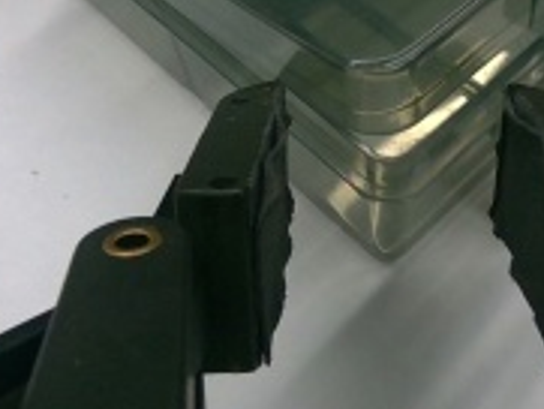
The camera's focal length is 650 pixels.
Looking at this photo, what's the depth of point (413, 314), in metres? 0.127
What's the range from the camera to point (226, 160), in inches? 3.2
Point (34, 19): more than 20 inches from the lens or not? Nope
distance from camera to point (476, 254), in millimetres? 131
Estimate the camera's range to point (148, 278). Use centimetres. 7.0
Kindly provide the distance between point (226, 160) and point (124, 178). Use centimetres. 7.7
